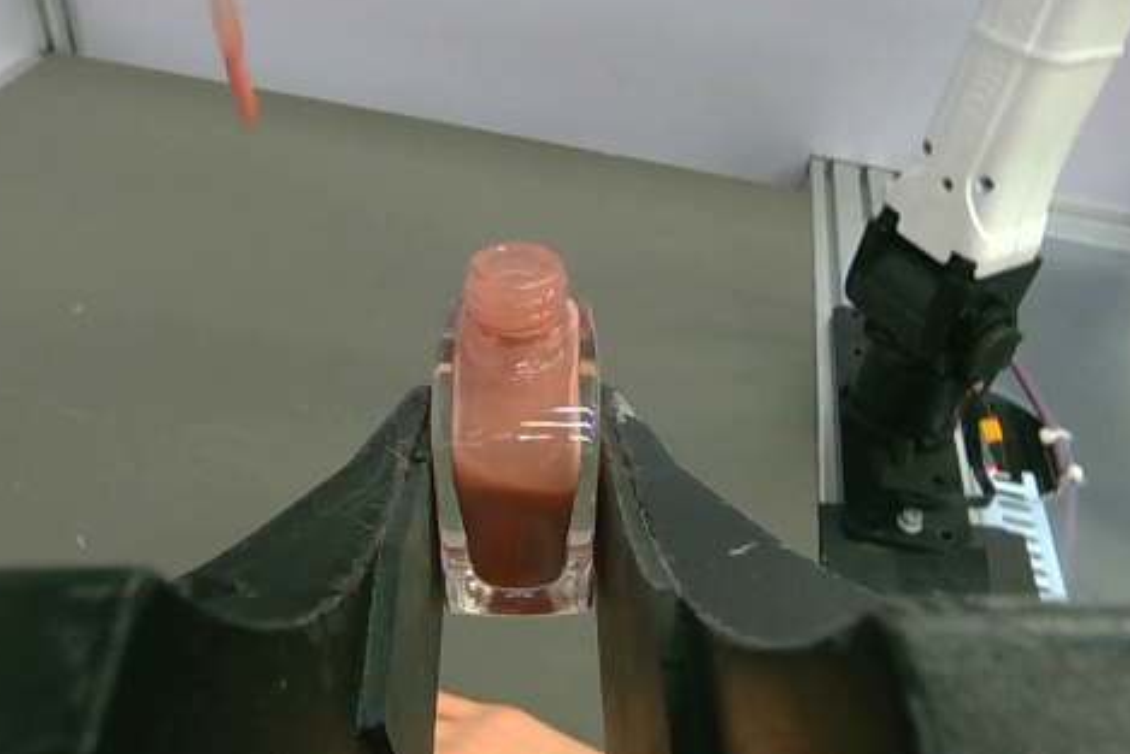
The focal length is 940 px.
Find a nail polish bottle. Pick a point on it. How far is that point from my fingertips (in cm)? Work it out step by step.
Where the fingertips would meet: pixel (519, 412), depth ~ 14.9 cm
Nail polish bottle: pixel (514, 391), depth ~ 11.3 cm
Ahead = object depth - fingertip depth = 11.3 - 14.9 = -3.6 cm
Right of the fingertips ~ -0.1 cm
Down from the fingertips ~ -0.7 cm
Distance = sqrt(ahead**2 + right**2 + down**2) = sqrt((-3.6)**2 + (-0.1)**2 + (-0.7)**2) = 3.7 cm
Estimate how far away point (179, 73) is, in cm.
91.2
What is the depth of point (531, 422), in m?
0.112
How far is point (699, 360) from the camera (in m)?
0.623
